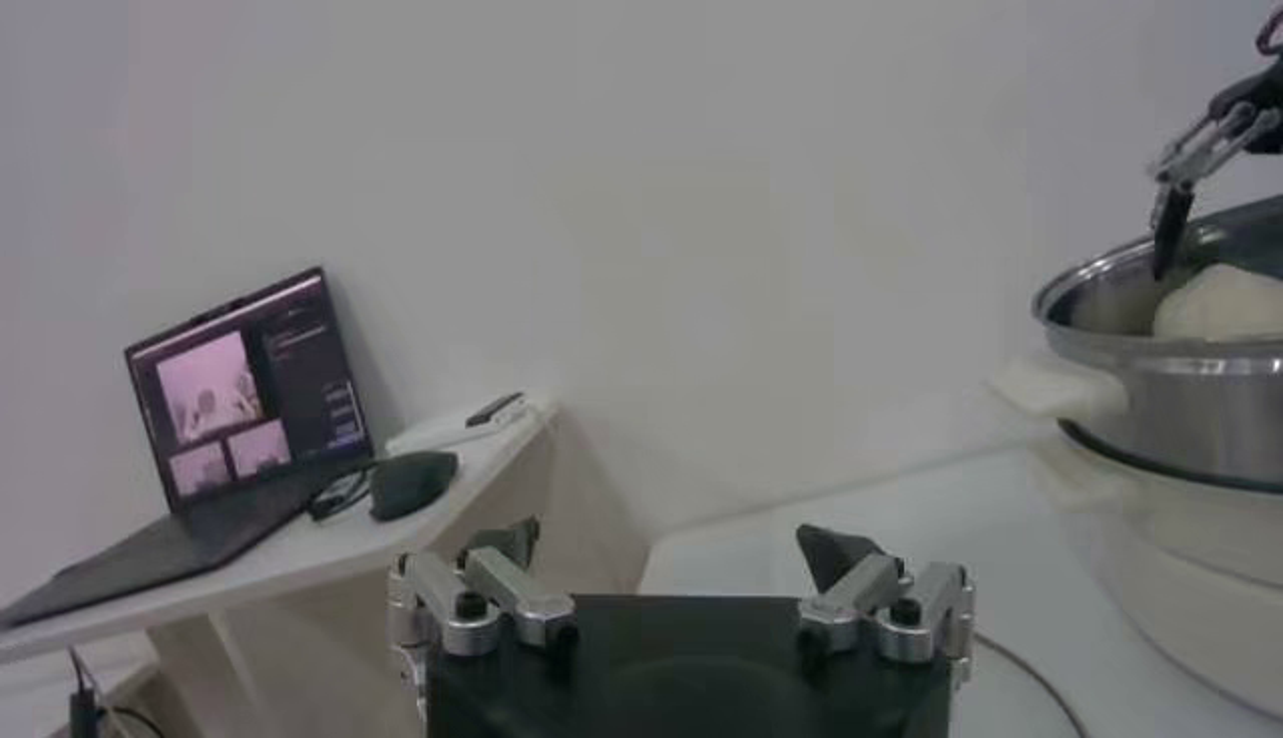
Looking at this picture, how long is the mouse at pixel 411,480 (millimetres)?
77
Which one is farther, camera-wise: the mouse at pixel 411,480 or the laptop at pixel 243,376?
laptop
Calculate the distance from the mouse at pixel 411,480 to the laptop at pixel 243,376. Measure in millimetres.
459
